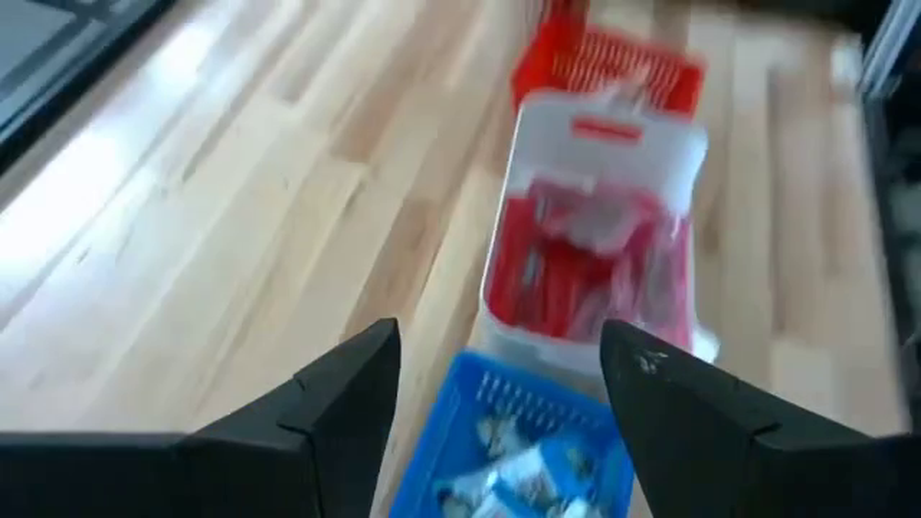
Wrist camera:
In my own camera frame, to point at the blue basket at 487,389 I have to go down.
